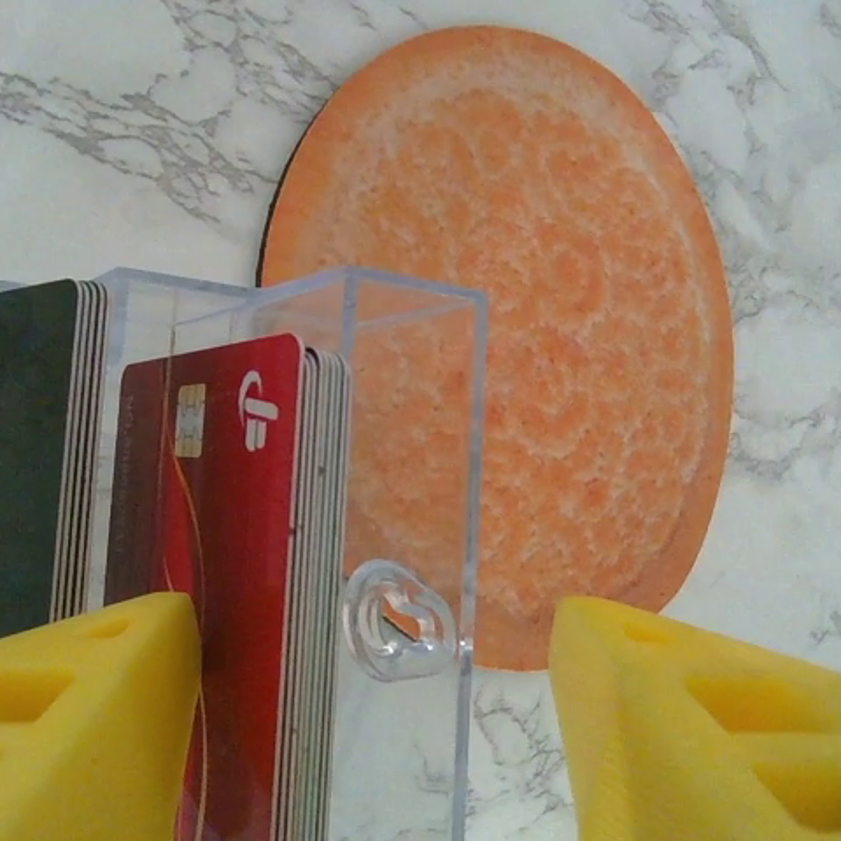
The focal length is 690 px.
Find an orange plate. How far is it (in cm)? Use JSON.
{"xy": [512, 333], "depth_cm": 22.7}
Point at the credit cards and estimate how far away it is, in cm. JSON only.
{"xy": [232, 561], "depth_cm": 9.6}
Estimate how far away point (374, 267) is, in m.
0.20
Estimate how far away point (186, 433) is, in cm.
10.7
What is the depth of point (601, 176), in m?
0.25
